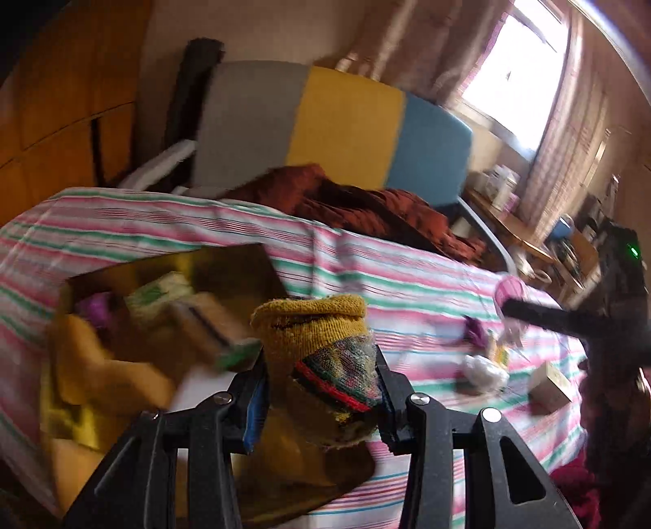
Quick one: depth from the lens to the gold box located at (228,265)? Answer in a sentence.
The distance from the camera to the gold box located at (228,265) is 29.4cm.
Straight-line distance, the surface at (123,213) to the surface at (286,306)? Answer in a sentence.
Between the surface at (123,213) and the surface at (286,306), the distance is 46.8cm.
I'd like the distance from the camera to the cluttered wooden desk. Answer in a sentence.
The distance between the camera and the cluttered wooden desk comes out to 106.3cm.
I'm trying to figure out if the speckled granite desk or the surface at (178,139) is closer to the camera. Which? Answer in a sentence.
I don't see any speckled granite desk in this image.
